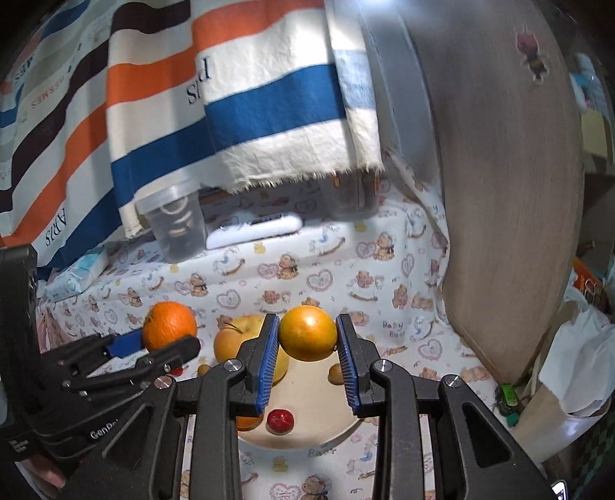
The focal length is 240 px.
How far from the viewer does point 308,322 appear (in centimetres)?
11.0

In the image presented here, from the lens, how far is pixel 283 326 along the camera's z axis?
11.3 centimetres

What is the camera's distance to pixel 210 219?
0.41 meters

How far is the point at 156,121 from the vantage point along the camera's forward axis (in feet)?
0.89

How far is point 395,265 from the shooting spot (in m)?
0.30

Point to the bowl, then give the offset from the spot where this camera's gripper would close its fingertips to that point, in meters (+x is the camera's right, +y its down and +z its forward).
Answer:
[308, 389], offset (-0.001, 0.113, 0.114)

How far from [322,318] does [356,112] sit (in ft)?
0.58

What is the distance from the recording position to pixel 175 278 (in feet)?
0.99

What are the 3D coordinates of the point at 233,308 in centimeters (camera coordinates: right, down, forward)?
(-10.7, 7.2, 32.6)

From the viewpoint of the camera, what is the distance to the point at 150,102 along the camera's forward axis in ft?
0.82

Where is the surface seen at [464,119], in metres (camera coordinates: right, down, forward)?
(0.171, -0.153, 0.182)

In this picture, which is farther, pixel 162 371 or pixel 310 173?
pixel 310 173

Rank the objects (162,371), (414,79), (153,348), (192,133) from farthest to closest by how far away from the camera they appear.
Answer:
(192,133) → (414,79) → (153,348) → (162,371)

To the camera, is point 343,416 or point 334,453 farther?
point 343,416

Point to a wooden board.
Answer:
(507, 192)

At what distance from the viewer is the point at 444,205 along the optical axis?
0.28m

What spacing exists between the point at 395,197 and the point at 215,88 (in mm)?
291

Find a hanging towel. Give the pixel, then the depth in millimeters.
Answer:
(246, 115), 215 millimeters

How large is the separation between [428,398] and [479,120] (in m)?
0.25

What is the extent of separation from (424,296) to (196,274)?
332 millimetres
